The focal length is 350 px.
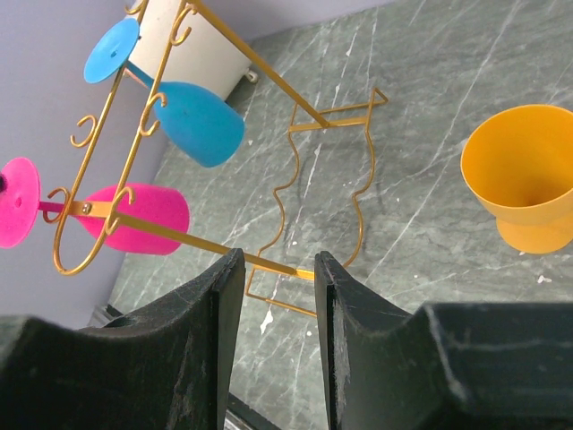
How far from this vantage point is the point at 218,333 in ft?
0.324

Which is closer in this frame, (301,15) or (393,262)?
(393,262)

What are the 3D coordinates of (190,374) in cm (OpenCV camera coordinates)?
(-2.2, 3.4, 7.4)

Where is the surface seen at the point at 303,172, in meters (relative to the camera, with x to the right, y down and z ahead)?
(0.018, -0.068, 0.603)

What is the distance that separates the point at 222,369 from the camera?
105 mm

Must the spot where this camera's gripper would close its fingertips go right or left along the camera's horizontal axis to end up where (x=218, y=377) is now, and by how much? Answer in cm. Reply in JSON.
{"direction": "left", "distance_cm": 1.8}

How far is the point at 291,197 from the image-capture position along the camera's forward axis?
0.603m

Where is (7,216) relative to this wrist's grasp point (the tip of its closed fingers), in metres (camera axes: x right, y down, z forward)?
(-0.230, -0.014, 0.135)

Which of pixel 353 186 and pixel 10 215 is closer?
pixel 10 215

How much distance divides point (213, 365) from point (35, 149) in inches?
33.58

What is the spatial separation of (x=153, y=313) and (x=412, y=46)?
592mm

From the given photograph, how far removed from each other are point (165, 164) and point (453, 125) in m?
0.693

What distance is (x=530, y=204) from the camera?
1.124ft

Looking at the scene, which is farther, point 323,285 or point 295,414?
point 295,414

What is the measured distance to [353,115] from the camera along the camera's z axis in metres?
0.578

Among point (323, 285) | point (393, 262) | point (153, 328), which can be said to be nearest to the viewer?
point (153, 328)

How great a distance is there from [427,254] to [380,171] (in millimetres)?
143

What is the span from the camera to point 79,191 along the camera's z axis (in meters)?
0.815

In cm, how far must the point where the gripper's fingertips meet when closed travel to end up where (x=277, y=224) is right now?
45.4

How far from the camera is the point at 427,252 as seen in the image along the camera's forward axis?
1.433 ft

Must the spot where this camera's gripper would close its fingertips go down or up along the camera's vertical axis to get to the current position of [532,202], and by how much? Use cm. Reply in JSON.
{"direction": "up", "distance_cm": 2.6}

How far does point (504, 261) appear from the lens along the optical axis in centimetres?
38.4

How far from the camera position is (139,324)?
2.86 inches

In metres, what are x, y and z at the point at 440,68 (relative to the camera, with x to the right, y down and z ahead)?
(0.215, -0.209, 0.508)

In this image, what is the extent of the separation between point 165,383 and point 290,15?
0.796 metres

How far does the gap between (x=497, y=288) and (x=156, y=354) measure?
41.0cm

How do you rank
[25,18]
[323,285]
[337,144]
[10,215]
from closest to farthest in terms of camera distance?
[323,285], [10,215], [337,144], [25,18]
